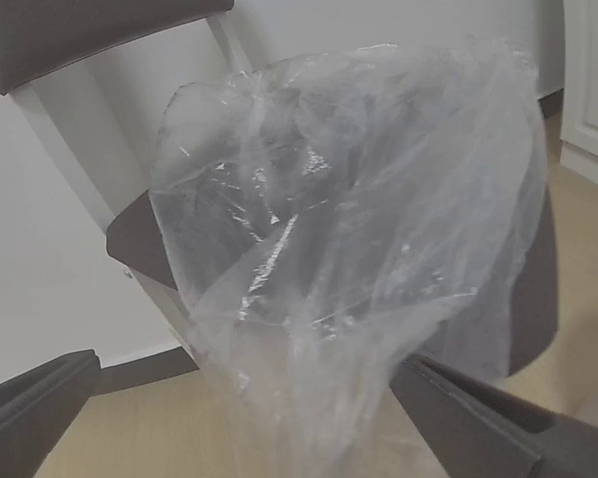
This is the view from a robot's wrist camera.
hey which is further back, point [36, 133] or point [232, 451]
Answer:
Probably point [232, 451].
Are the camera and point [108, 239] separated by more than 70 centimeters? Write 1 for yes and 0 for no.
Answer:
0
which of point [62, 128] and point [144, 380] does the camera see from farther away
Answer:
Point [144, 380], by depth.
